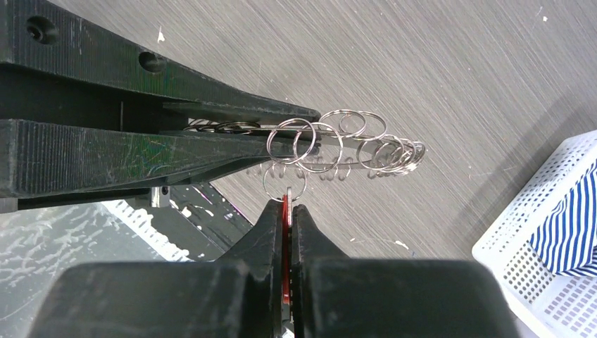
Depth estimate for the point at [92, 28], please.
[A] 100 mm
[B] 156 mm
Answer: A
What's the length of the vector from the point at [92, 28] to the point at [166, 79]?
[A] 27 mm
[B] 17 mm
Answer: A
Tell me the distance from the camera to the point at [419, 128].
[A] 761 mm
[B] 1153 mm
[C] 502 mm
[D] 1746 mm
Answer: C
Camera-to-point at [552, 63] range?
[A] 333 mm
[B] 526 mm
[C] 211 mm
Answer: B
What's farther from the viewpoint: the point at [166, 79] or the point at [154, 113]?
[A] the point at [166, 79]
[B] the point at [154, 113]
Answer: B
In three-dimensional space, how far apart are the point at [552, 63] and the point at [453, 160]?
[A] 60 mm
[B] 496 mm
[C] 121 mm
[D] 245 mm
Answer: D
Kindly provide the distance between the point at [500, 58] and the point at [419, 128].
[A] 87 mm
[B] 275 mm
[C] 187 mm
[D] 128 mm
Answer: C
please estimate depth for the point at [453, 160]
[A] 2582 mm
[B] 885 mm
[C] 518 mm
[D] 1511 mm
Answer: C
